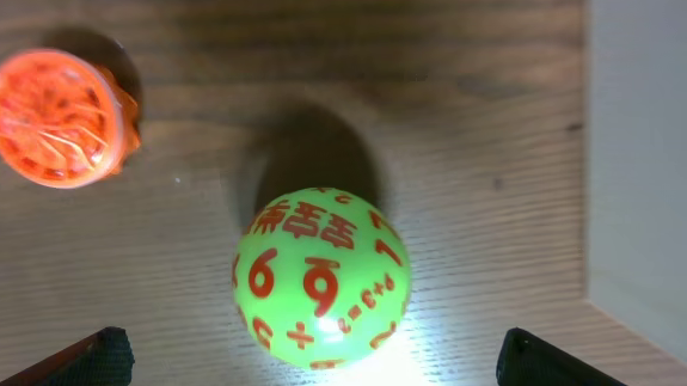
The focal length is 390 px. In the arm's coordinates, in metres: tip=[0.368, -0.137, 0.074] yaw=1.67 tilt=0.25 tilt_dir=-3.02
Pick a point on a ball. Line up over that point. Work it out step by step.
Ball: at (321, 267)
Going straight down, the gripper lands at: (305, 311)
Gap right in the picture ≈ 0.005 m
Gap up in the picture ≈ 0.014 m
Picture right, in the arm's axes = (cos(yaw), sin(yaw)) = (cos(1.67), sin(1.67)) = (-0.099, 0.995)
Picture up, in the arm's axes = (-sin(yaw), cos(yaw)) = (-0.995, -0.099)
Move = gap right × picture right + gap up × picture up = 0.005 × (-0.099, 0.995) + 0.014 × (-0.995, -0.099) = (-0.014, 0.004) m
New position = tip + move = (0.368, -0.137) + (-0.014, 0.004) = (0.354, -0.133) m
Distance to move = √((-0.014)² + 0.004²) = 0.015 m
Lined up already (within 0.02 m)? 0.015 < 0.02, so yes
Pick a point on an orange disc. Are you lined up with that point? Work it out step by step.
Orange disc: at (59, 109)
Going straight down, the gripper lands at: (305, 311)
Gap right in the picture ≈ -0.094 m
Gap up in the picture ≈ 0.060 m
Picture right, in the arm's axes = (cos(yaw), sin(yaw)) = (cos(1.67), sin(1.67)) = (-0.099, 0.995)
Picture up, in the arm's axes = (-sin(yaw), cos(yaw)) = (-0.995, -0.099)
Move = gap right × picture right + gap up × picture up = -0.094 × (-0.099, 0.995) + 0.060 × (-0.995, -0.099) = (-0.050, -0.099) m
New position = tip + move = (0.368, -0.137) + (-0.050, -0.099) = (0.318, -0.236) m
Distance to move = √((-0.050)² + (-0.099)²) = 0.111 m
Lined up (within 0.02 m)? 0.111 ≥ 0.02, so no
